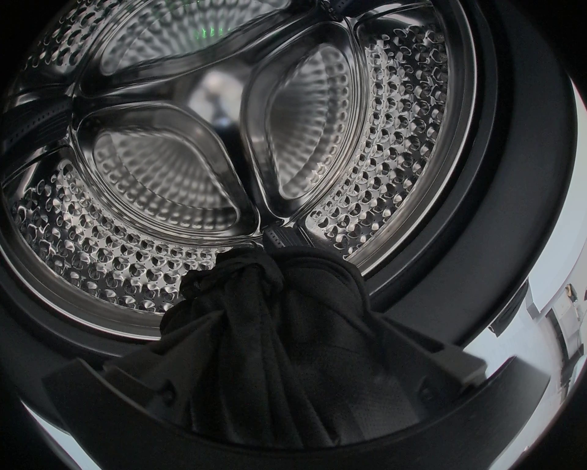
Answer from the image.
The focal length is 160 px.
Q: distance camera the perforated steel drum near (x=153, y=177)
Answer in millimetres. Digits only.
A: 199
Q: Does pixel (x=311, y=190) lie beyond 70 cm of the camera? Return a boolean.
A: False
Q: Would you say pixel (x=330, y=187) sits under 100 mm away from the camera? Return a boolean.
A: False
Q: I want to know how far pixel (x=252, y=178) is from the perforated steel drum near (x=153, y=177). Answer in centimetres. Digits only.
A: 17.0
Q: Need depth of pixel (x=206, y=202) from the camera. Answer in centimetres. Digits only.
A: 26.1
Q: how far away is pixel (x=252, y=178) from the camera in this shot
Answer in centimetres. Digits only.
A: 24.6
